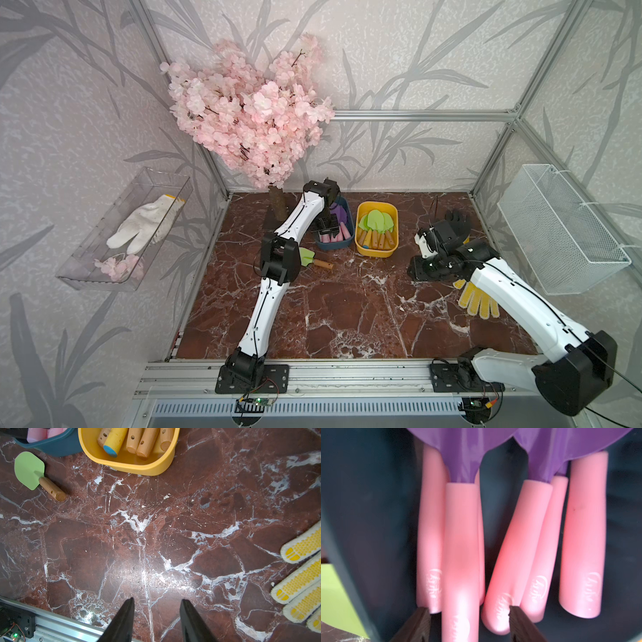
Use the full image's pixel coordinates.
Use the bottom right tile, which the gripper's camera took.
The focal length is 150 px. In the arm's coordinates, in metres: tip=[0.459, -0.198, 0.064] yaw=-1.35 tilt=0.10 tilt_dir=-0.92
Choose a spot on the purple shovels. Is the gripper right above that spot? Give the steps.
Purple shovels: pixel (463, 430)
Where the gripper would land: (468, 614)
Gap right in the picture ≈ -0.001 m
Gap up in the picture ≈ 0.098 m
Picture right, in the arm's axes = (cos(yaw), sin(yaw)) = (cos(-1.35), sin(-1.35)) = (0.219, -0.976)
Picture up, in the arm's axes = (-sin(yaw), cos(yaw)) = (0.976, 0.219)
Move = gap right * picture right + gap up * picture up = -0.001 * (0.219, -0.976) + 0.098 * (0.976, 0.219) = (0.095, 0.022) m
New position = tip + move = (0.459, -0.198) + (0.095, 0.022) = (0.554, -0.176) m
Distance to move = sqrt(0.095^2 + 0.022^2) = 0.098 m
Lined up (within 0.02 m)? 0.098 >= 0.02, so no
